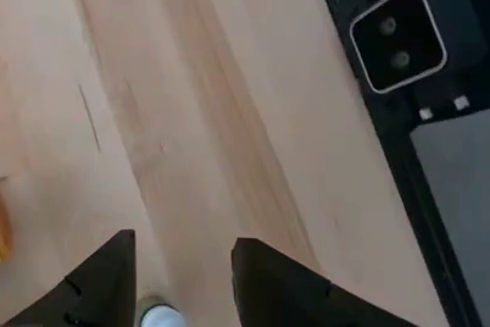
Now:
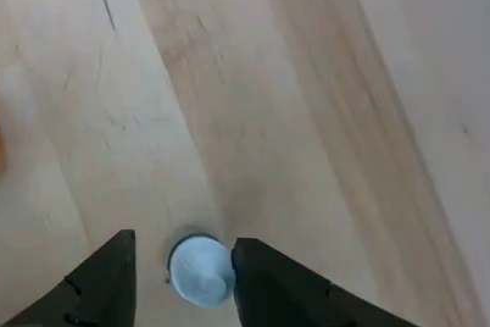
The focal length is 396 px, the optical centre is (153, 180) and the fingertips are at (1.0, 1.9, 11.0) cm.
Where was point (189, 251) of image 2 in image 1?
[156, 319]
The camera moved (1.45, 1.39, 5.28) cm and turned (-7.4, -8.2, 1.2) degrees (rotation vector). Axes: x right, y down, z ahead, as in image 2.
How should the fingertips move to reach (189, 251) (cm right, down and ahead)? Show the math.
In image 1: (156, 319)
Lens distortion: small, but the parallax is too slight for a reliable depth
Depth: about 10.5 cm
Right of the camera = (x - centre x) * depth / focal length = (189 - 153) * 10.5 / 396 = 1.0 cm
Down from the camera = (y - centre y) * depth / focal length = (251 - 180) * 10.5 / 396 = 1.9 cm
From the fingertips = (right, down, depth) - fingertips = (1.0, 1.9, 10.5) - (1.0, 1.9, 11.0) = (0.0, 0.0, -0.5) cm
Is that point where the fingertips would close? yes
